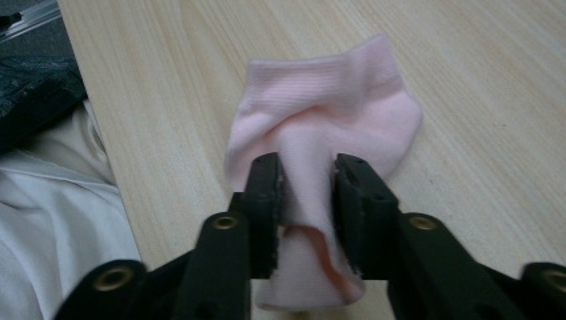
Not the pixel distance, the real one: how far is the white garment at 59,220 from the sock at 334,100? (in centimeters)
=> About 16.9 cm
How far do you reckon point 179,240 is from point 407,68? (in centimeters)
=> About 12.9 cm
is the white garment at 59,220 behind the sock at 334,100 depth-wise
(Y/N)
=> Y
